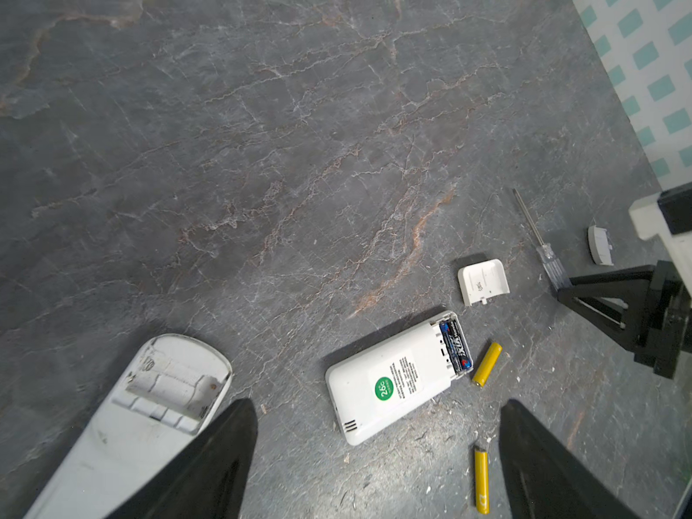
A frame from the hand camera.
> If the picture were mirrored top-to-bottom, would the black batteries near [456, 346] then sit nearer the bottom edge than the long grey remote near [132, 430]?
yes
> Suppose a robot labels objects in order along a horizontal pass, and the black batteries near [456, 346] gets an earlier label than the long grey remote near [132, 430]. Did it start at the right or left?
right
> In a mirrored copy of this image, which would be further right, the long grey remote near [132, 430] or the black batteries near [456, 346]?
the long grey remote
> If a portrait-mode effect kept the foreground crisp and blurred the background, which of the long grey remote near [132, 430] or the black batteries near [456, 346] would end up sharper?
the long grey remote
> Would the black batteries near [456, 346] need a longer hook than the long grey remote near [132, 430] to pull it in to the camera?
yes
